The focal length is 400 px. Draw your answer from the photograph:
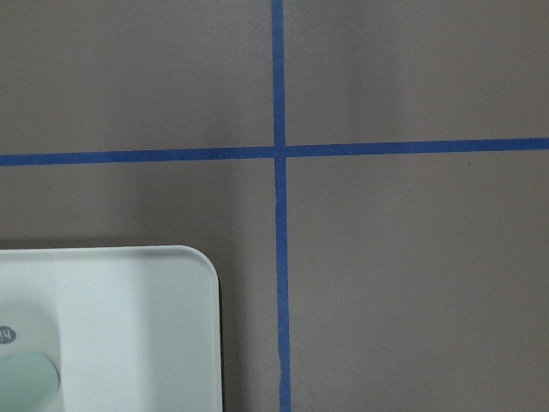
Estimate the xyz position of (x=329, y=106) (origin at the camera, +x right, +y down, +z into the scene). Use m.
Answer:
(0.048, -0.086, 0.348)

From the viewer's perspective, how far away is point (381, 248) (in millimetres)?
349

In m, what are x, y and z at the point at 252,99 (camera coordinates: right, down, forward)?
(-0.020, -0.093, 0.350)

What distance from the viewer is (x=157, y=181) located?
1.167 feet

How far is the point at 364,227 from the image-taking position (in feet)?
1.145

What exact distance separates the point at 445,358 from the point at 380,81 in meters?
0.250

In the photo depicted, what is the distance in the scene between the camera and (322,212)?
1.148ft

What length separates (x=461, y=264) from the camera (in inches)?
13.64

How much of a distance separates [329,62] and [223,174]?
0.446 feet

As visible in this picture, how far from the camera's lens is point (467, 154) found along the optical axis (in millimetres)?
344

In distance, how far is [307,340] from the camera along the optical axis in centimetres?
35.3

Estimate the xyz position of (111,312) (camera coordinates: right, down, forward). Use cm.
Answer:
(-14.7, 9.7, 35.6)

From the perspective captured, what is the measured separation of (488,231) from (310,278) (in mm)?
161

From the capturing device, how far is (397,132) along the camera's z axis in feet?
1.134

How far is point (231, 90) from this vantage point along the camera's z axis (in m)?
0.351

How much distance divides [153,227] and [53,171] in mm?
105

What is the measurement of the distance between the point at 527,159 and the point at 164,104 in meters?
0.322

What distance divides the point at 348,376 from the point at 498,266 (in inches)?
6.44
